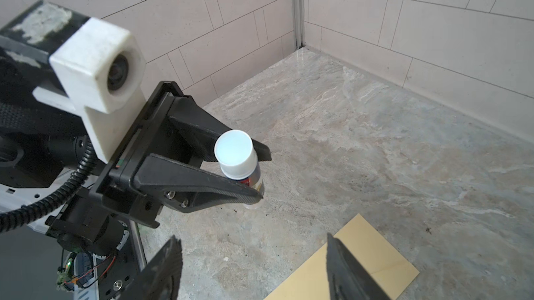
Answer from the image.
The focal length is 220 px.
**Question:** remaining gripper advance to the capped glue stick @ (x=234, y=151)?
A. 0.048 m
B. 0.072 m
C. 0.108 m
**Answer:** A

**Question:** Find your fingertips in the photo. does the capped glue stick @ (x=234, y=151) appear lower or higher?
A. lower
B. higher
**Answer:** B

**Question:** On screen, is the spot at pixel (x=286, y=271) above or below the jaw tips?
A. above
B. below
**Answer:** B

